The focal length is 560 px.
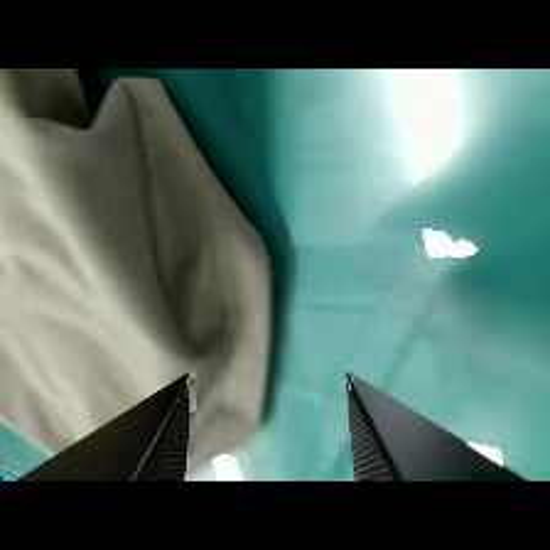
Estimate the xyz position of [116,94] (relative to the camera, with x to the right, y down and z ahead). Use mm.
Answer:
(-45, -79, 209)

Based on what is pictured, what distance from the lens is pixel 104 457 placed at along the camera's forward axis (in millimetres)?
113

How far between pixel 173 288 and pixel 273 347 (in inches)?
2.14

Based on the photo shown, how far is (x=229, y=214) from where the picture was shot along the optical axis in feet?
0.726

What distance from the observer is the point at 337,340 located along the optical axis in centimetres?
22.9

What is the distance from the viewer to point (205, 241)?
8.88 inches

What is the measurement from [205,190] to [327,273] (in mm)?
58

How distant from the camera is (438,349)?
0.667ft

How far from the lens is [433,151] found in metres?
0.172

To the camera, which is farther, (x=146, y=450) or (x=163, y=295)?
(x=163, y=295)

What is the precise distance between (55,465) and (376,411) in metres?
0.074

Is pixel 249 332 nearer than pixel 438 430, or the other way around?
pixel 438 430

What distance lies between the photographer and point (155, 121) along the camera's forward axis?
214mm

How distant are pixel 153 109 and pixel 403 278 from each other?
0.368ft

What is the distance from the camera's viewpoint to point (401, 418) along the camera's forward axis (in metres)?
0.130

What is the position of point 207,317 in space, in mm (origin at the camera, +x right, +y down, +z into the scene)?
(-13, 5, 236)

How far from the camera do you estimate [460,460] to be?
108 mm

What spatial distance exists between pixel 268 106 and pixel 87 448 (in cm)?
13.3

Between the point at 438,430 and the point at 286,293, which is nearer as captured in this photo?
the point at 438,430

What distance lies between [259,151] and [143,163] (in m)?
0.046

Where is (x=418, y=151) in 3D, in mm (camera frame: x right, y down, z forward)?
(56, -48, 174)
